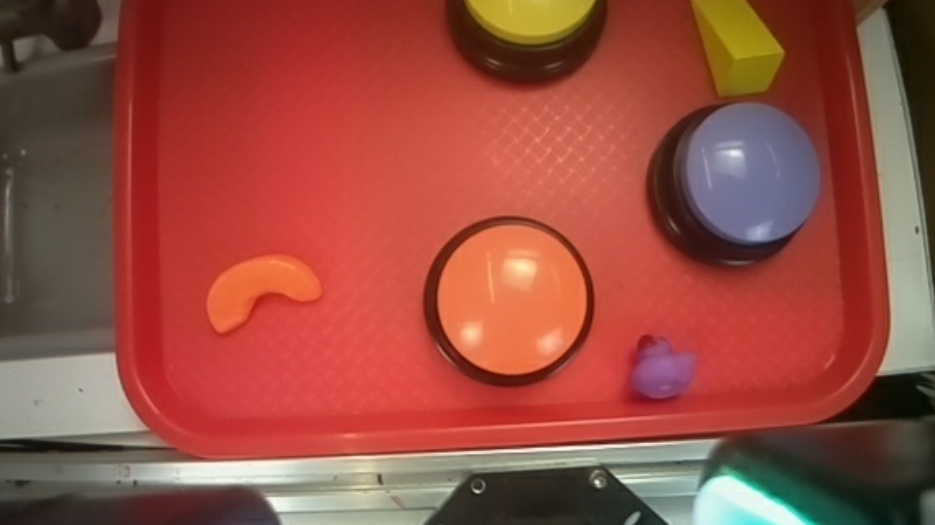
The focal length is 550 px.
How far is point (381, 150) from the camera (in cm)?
29.3
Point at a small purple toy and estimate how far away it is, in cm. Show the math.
Pixel: (660, 367)
Edges: (655, 401), (670, 342)
Span in pixels = √((670 − 655)² + (401 − 342)²) = 61 px
Physical span ≈ 3.2 cm
Depth = focal length × physical span ÷ span in pixels = 550 × 3.2 ÷ 61 = 28.9 cm
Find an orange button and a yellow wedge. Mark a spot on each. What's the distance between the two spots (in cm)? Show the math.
Orange button: at (509, 301), depth ≈ 25.9 cm
Yellow wedge: at (736, 38), depth ≈ 28.1 cm
Offset in the image plane ≈ 18.8 cm
Depth offset = 28.1 − 25.9 = 2.2 cm
Straight-line distance = √(offset in the image plane² + depth offset²) = √(18.8² + 2.2²) = 18.9 cm
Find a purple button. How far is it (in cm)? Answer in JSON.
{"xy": [749, 176], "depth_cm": 26.9}
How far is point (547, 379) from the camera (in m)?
0.292
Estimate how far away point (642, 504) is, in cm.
26.8
